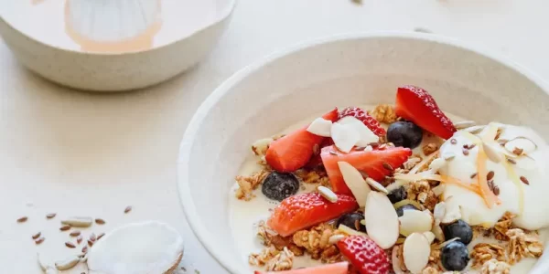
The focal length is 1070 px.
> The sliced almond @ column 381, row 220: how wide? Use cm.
around 1.1 cm
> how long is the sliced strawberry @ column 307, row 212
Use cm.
around 3.3 cm
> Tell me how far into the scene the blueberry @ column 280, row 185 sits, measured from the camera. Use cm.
around 40.1 cm
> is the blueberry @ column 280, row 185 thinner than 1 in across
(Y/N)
Y
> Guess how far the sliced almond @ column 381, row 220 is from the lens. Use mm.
around 379 mm
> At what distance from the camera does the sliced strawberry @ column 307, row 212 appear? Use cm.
around 38.1 cm
